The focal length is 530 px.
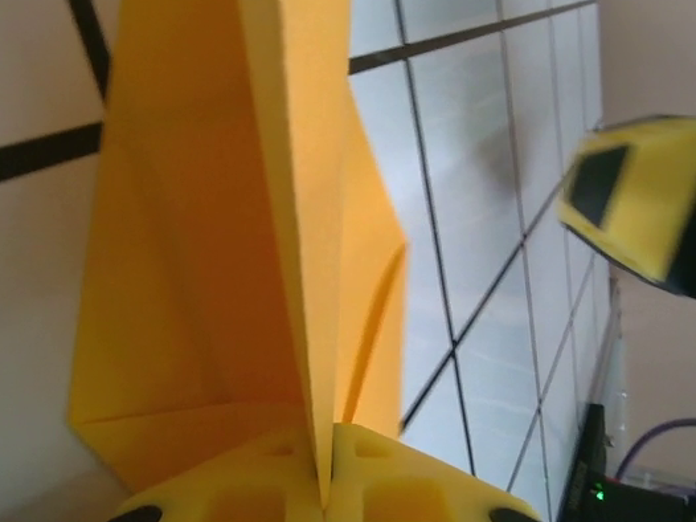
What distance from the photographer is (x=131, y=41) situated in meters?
0.07

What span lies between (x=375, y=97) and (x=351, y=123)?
1.6cm

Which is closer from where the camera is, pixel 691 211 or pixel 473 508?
pixel 473 508

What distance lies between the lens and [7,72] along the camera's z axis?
2.41 inches

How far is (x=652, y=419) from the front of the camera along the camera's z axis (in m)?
0.68

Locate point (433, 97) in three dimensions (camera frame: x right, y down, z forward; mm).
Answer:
(27, -52, 169)

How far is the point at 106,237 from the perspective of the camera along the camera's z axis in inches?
2.88

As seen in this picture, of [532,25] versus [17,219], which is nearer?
[17,219]

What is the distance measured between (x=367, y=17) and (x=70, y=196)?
9.4 cm

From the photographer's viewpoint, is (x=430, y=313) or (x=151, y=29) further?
(x=430, y=313)

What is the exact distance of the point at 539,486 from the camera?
0.30 m

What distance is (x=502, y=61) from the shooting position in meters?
0.23

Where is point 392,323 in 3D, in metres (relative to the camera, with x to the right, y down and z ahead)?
(0.012, 0.017, 0.143)

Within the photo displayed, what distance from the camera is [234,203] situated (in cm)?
8.9

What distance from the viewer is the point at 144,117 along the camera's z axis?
0.08m

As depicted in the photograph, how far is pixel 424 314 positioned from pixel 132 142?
0.11 metres

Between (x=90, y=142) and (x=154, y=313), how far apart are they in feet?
0.09
